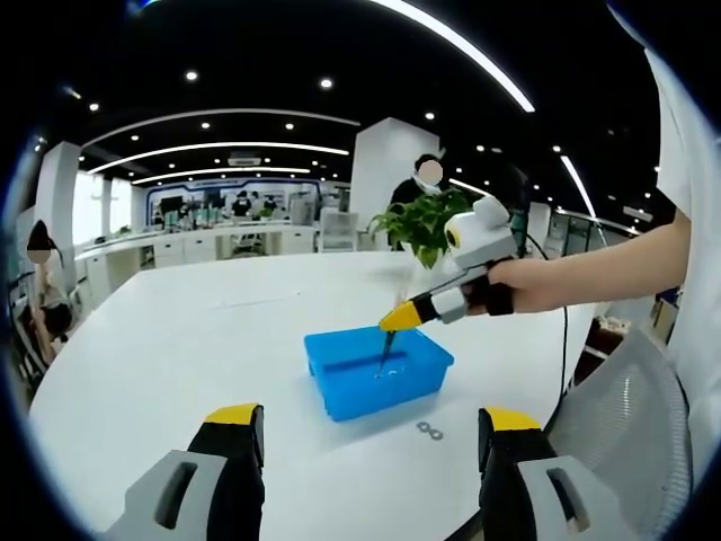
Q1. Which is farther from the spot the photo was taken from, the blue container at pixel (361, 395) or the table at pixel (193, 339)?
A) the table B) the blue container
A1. A) the table

